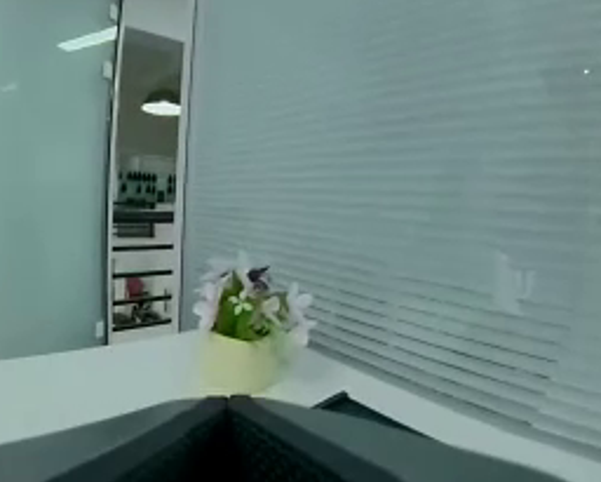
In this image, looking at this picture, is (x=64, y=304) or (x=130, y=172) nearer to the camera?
(x=64, y=304)

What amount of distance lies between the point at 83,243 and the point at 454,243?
172.9cm

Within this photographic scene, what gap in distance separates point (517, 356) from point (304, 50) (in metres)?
0.66

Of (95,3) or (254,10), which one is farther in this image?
(95,3)

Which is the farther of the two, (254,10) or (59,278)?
(59,278)

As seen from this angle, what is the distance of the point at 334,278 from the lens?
2.185ft

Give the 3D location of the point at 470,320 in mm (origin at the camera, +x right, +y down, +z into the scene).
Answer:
(245, 114, 498)

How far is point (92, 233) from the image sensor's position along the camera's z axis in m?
1.65

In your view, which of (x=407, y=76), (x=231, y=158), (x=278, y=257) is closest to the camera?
(x=407, y=76)

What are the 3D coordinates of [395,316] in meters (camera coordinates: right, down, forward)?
(0.156, 0.122, 0.581)

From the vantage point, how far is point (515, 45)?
0.42 meters

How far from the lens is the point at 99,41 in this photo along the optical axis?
153.6 centimetres

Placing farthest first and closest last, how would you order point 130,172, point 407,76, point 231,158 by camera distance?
point 130,172, point 231,158, point 407,76

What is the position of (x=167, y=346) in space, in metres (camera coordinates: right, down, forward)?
(-0.241, 0.201, 0.617)

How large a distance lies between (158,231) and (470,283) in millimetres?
2272

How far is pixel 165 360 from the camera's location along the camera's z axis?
56.3 centimetres

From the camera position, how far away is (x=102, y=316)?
1749 mm

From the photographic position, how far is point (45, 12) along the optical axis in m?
1.26

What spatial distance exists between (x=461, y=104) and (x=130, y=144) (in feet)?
6.87

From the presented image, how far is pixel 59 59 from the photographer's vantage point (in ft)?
4.48

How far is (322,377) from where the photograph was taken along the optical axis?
22.62 inches

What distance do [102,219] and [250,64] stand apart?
1331mm

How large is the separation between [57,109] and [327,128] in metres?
1.49
